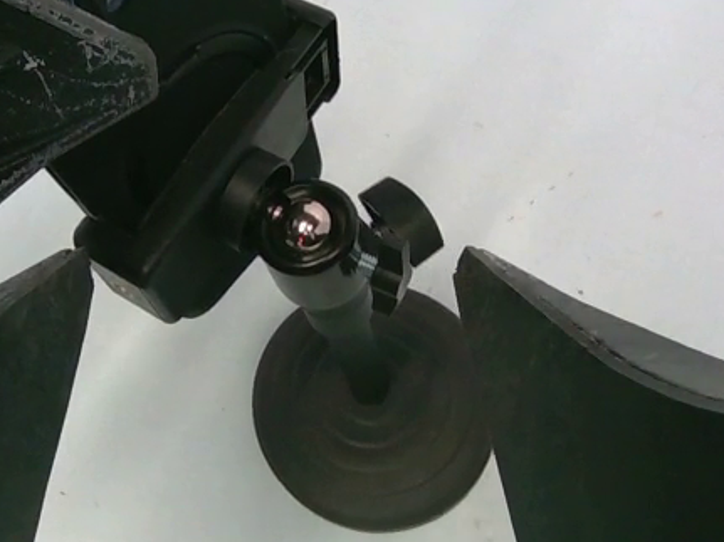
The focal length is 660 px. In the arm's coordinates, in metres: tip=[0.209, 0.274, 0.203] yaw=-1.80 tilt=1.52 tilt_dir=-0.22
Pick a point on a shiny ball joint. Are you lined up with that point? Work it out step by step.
Shiny ball joint: pixel (303, 229)
Spot straight below the gripper: (340, 464)
Error right in the image ≈ 0.007 m (measured in the arm's xy plane; from this camera angle, the point appears left of the landing spot)
Error up in the image ≈ 0.016 m
Image right, in the arm's axes = (cos(yaw), sin(yaw)) = (cos(-1.80), sin(-1.80)) = (-0.227, -0.974)
Image up, in the arm's axes = (-sin(yaw), cos(yaw)) = (0.974, -0.227)
Move = error right × image right + error up × image up = 0.007 × (-0.227, -0.974) + 0.016 × (0.974, -0.227) = (0.014, -0.010) m
Target = tip + move = (0.209, 0.274) + (0.014, -0.010) = (0.223, 0.264) m
Length of the move = √(0.014² + (-0.010)²) = 0.017 m
Lined up (within 0.02 m)? 0.017 < 0.02, so yes
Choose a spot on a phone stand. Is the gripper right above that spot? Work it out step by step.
Phone stand: pixel (378, 413)
Spot straight below the gripper: (340, 464)
Error right in the image ≈ 0.020 m
Error up in the image ≈ 0.021 m
Image right, in the arm's axes = (cos(yaw), sin(yaw)) = (cos(-1.80), sin(-1.80)) = (-0.227, -0.974)
Image up, in the arm's axes = (-sin(yaw), cos(yaw)) = (0.974, -0.227)
Move = error right × image right + error up × image up = 0.020 × (-0.227, -0.974) + 0.021 × (0.974, -0.227) = (0.016, -0.024) m
Target = tip + move = (0.209, 0.274) + (0.016, -0.024) = (0.225, 0.250) m
Length of the move = √(0.016² + (-0.024)²) = 0.029 m
Lined up (within 0.02 m)? 0.029 ≥ 0.02, so no
